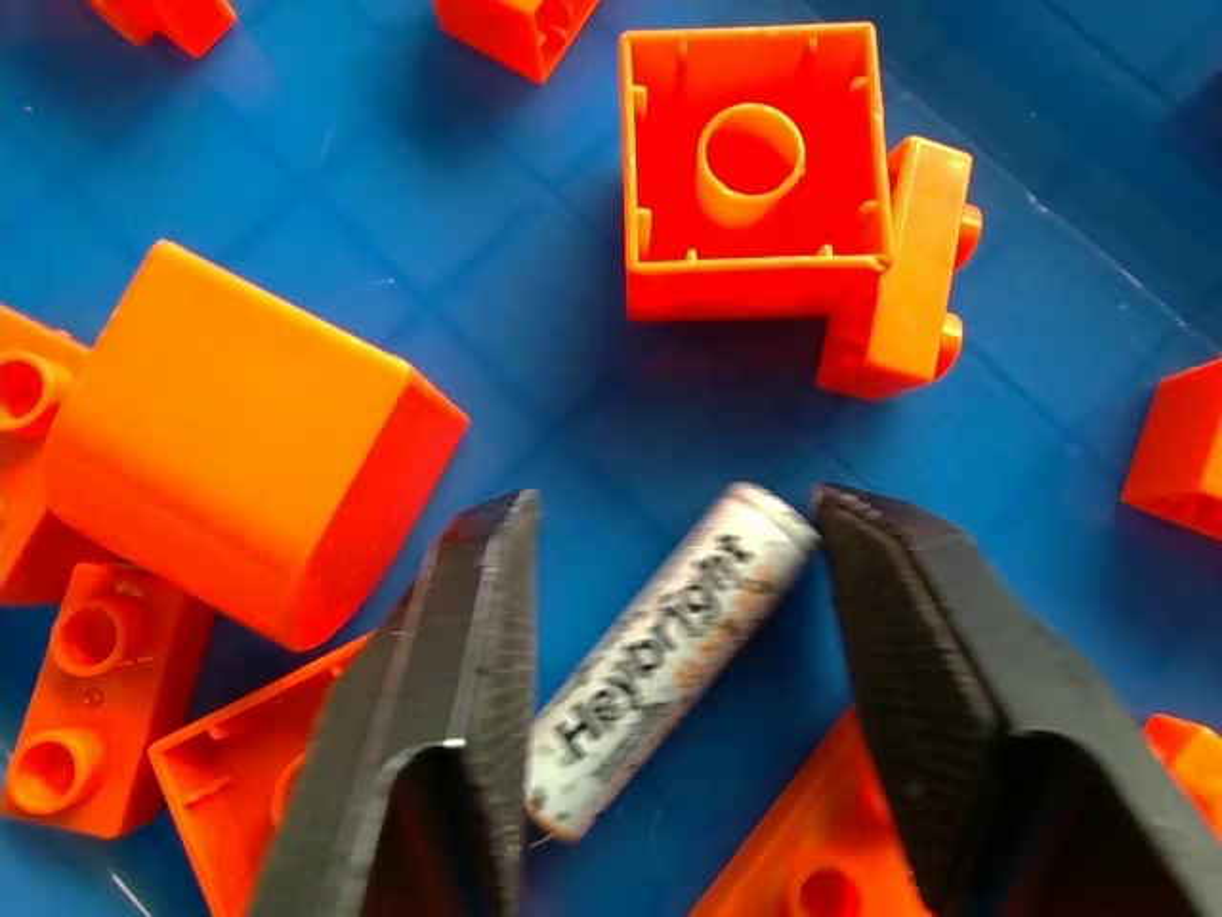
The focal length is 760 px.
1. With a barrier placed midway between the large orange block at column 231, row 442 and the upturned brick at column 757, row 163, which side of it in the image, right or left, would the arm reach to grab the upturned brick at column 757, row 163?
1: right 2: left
1
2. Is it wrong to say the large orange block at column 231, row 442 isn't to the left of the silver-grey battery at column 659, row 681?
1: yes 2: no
1
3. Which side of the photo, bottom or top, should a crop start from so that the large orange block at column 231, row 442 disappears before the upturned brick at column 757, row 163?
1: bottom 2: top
1
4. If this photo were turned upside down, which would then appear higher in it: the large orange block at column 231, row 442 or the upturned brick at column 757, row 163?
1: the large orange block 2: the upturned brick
1
